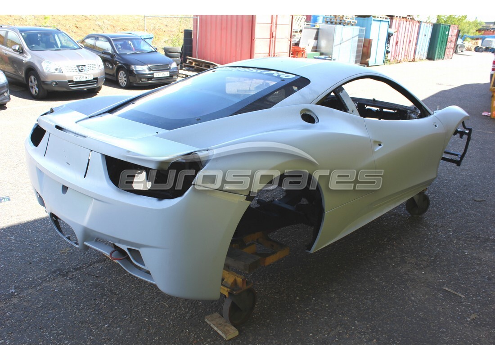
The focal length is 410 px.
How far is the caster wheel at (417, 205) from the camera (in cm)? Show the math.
Edges: (407, 211), (429, 198)
Physical span ≈ 26.3 cm
Span in pixels = √((429 - 407)² + (211 - 198)²) = 26 px
Depth = focal length × physical span / span in pixels = 410 × 26.3 / 26 = 414.7 cm
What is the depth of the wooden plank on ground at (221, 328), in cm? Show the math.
Edges: (209, 314), (234, 337)
Physical span ≈ 20.8 cm
Span in pixels = √((234 - 209)² + (337 - 314)²) = 34 px
Depth = focal length × physical span / span in pixels = 410 × 20.8 / 34 = 250.8 cm
